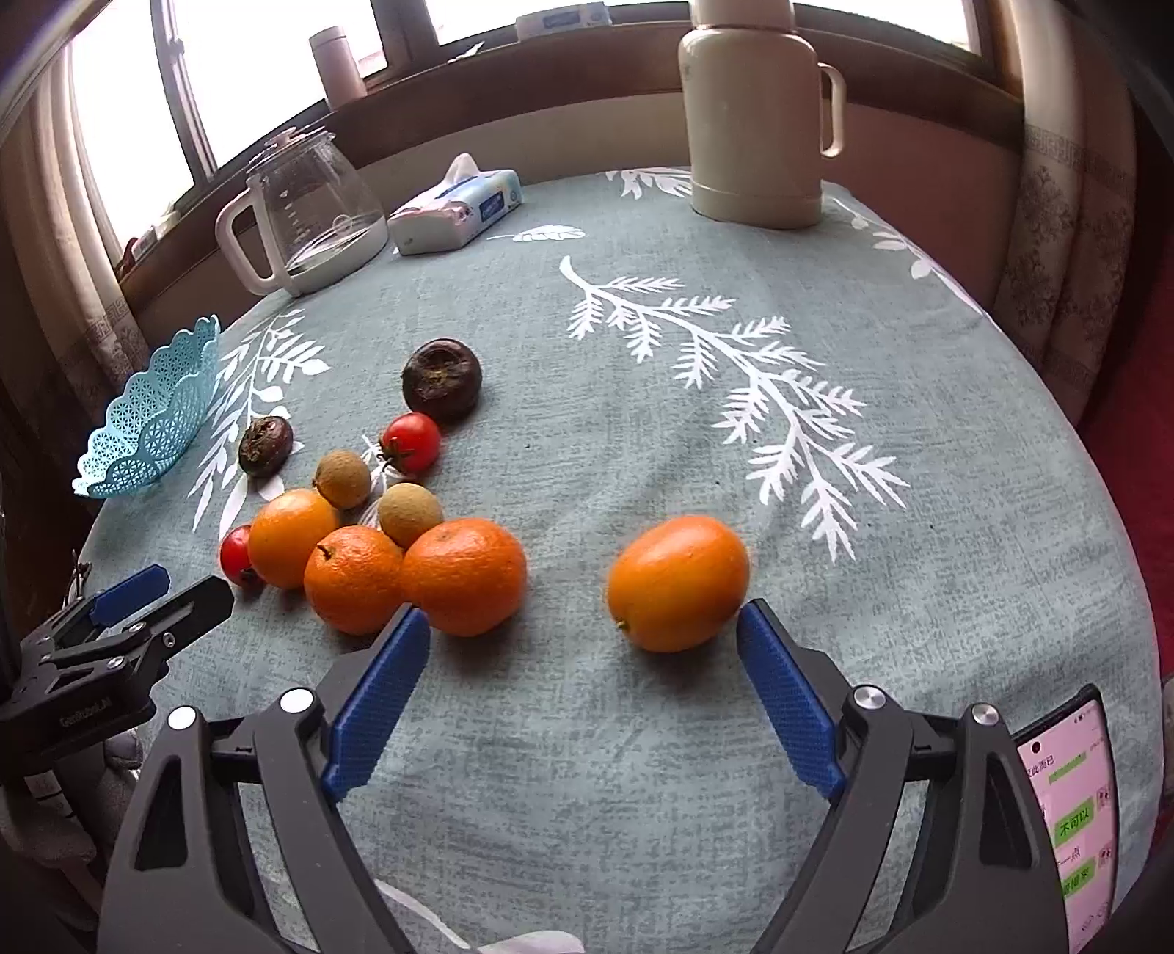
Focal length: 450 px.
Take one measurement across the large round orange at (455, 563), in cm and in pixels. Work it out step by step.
Physical size ≈ 3.7 cm
Edge pixels: (425, 533), (509, 617)
Apparent size = √((509 − 425)² + (617 − 533)²) = 119 px
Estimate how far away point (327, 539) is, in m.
0.144
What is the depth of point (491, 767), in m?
0.110
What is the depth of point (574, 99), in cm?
44.5
